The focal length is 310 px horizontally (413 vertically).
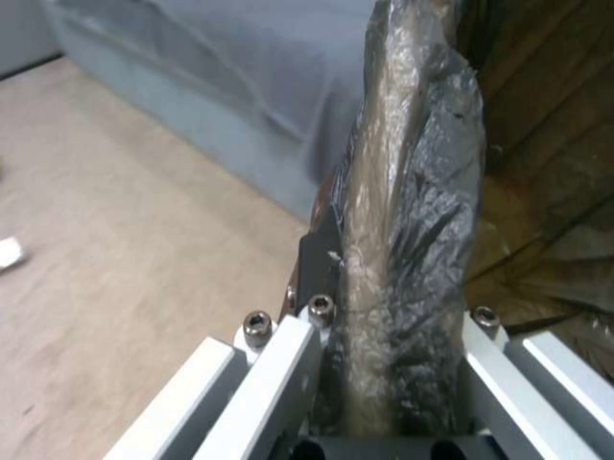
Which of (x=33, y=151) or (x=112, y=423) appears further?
(x=33, y=151)

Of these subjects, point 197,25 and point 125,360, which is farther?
point 197,25

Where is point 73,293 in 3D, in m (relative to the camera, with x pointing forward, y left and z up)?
(0.592, 0.444, -0.086)

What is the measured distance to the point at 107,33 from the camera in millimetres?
833

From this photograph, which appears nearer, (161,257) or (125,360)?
(125,360)

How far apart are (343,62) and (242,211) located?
35.7 centimetres

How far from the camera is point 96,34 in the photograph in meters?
0.920

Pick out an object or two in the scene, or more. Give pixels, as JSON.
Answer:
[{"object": "white scrap", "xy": [9, 252]}]

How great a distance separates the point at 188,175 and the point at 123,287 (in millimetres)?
278

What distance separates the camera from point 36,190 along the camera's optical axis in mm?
787

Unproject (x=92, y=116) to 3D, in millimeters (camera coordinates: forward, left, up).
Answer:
(993, 686, 279)

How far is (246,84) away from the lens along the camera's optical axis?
56.4 centimetres

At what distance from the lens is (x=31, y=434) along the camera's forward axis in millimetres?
448

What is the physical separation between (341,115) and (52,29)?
1315 mm

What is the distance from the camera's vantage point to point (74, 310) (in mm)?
568

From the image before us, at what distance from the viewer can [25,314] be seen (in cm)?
56.9

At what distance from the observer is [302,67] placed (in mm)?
472

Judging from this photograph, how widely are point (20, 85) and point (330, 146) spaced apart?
1310 millimetres
